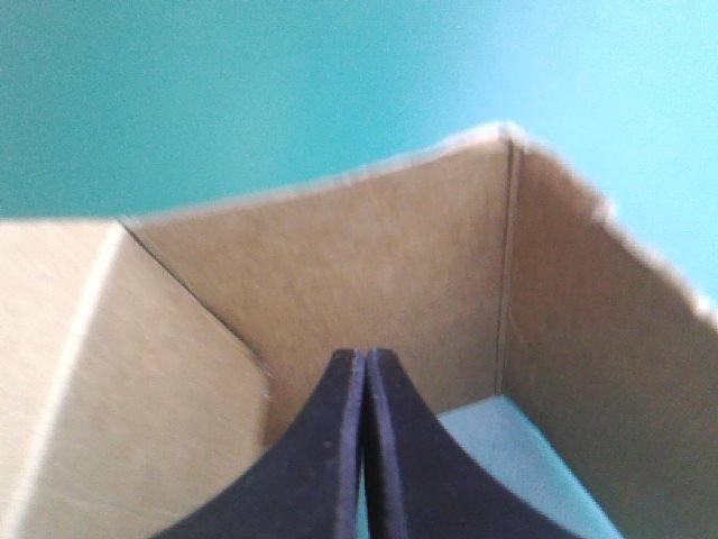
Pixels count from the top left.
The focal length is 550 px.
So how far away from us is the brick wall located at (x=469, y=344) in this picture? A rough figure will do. There isn't a brick wall in this view.
At which pixel can you see a standing wall, and how far away, in cm? (x=370, y=258), 18 cm
